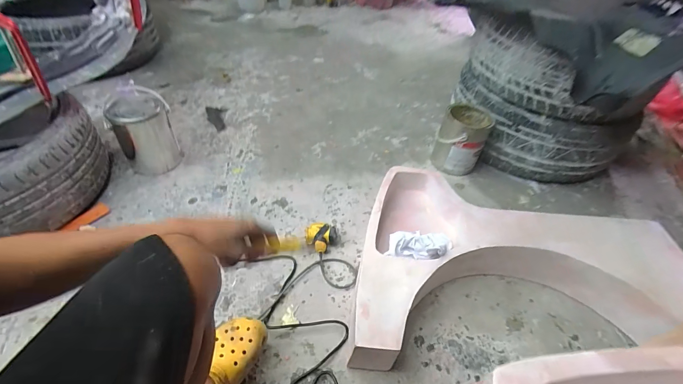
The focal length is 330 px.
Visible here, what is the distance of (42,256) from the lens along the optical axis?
0.383 metres

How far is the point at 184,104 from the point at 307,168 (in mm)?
652

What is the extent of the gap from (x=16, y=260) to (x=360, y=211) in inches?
32.04

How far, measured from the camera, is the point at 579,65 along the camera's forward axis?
871mm

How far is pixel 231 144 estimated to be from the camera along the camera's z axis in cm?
124.7

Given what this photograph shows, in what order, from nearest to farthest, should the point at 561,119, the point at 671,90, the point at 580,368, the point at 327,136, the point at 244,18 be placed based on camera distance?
1. the point at 580,368
2. the point at 561,119
3. the point at 327,136
4. the point at 671,90
5. the point at 244,18

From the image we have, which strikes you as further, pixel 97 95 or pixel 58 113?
pixel 97 95

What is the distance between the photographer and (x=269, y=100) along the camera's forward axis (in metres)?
1.494

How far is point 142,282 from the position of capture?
289 mm

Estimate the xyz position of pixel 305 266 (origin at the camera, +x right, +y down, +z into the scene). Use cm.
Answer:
(-9.7, 20.2, 90.2)

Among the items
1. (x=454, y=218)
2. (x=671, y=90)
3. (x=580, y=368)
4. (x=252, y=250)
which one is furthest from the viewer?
(x=671, y=90)

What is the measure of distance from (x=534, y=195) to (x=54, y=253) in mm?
1292

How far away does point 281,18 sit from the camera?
7.919ft

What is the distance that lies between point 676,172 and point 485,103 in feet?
2.694

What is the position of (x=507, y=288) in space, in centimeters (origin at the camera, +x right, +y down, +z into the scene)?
(45.3, 26.2, 90.7)

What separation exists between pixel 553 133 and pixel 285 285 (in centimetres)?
96.7

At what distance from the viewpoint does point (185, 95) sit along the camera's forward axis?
1457 millimetres

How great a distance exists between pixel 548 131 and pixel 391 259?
0.733 metres

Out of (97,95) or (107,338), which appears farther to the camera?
(97,95)

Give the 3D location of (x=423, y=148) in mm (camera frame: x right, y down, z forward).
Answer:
(322, -170, 1299)

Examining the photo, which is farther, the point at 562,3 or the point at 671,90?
the point at 671,90

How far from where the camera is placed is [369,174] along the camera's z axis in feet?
3.923

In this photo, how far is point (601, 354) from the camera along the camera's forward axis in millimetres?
383
